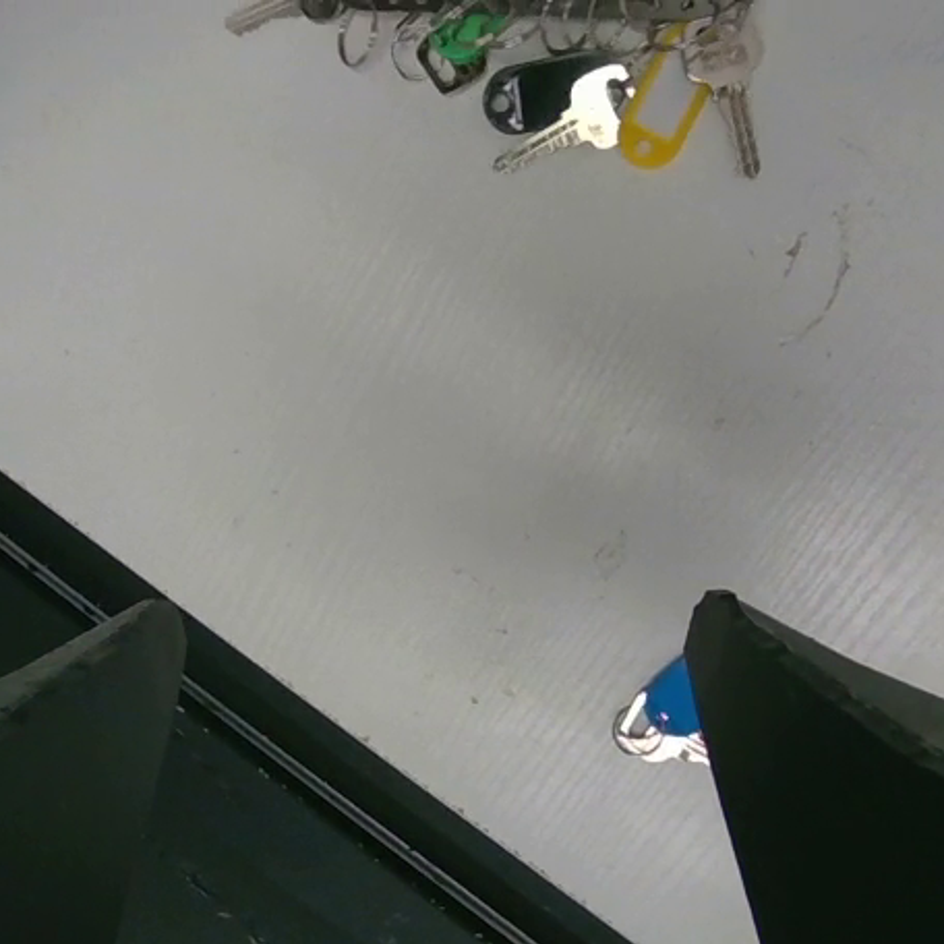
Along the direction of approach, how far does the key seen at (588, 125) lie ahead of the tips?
Around 8.4 in.
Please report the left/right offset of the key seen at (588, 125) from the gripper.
2.1 in right.
